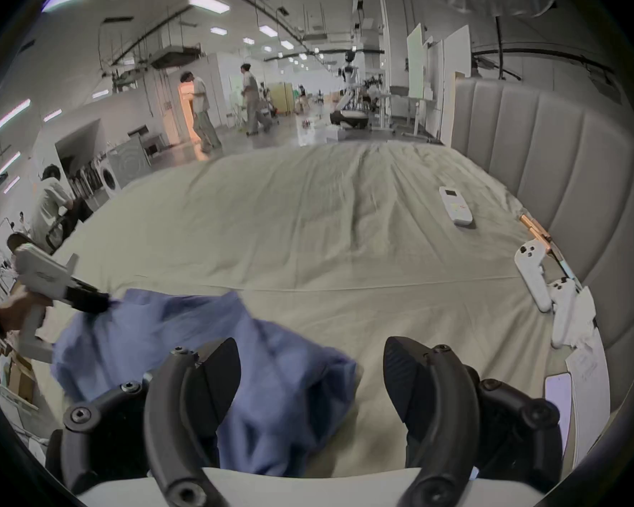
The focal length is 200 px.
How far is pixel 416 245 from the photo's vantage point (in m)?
0.297

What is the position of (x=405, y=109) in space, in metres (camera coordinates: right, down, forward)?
(2.236, -3.593, 3.955)

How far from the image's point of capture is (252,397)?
0.148m

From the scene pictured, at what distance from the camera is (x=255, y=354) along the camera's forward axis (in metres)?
0.182

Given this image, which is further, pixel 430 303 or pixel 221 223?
pixel 221 223

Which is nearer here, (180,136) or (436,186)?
(436,186)

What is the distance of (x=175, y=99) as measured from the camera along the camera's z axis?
461.2cm

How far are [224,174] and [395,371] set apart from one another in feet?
2.350

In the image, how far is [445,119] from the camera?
2133 mm

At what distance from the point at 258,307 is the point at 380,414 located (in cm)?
18.4

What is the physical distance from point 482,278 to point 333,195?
0.328m

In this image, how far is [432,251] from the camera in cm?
28.4

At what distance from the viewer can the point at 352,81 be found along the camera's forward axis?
265.8 centimetres

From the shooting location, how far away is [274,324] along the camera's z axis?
8.59 inches

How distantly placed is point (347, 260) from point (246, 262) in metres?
0.153

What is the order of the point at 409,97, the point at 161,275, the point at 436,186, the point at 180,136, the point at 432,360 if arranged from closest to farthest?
the point at 432,360 < the point at 161,275 < the point at 436,186 < the point at 409,97 < the point at 180,136

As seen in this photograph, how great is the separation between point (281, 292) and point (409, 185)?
39.7 centimetres

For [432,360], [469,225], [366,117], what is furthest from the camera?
[366,117]

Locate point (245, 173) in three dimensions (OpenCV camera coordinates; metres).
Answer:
(-0.231, -0.260, 0.598)

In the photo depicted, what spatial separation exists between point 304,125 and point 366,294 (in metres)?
4.982

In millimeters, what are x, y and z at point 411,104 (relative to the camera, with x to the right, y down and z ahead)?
(2072, -3204, 3296)

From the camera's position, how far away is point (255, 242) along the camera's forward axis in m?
0.334

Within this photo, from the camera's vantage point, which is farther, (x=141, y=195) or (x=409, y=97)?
(x=409, y=97)
